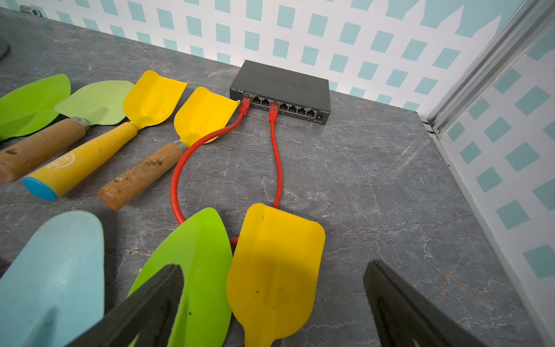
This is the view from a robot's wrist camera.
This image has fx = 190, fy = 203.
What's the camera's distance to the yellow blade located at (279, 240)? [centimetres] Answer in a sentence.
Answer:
From the viewpoint of this photo, the yellow blade located at (279, 240) is 17.9 cm away.
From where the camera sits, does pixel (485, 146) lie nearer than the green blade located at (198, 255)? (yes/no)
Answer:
no
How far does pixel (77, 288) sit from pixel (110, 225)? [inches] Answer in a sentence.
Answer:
The direct distance between pixel (110, 225) and pixel (77, 288) works out to 1.9 in.
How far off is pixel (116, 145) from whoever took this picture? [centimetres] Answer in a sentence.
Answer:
Seen from the camera, pixel (116, 145) lies at a depth of 21.5 cm.
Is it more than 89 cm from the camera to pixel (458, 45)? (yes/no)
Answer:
no
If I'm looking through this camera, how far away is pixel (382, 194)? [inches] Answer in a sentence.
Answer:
Pixel (382, 194) lies at roughly 9.9 in from the camera.
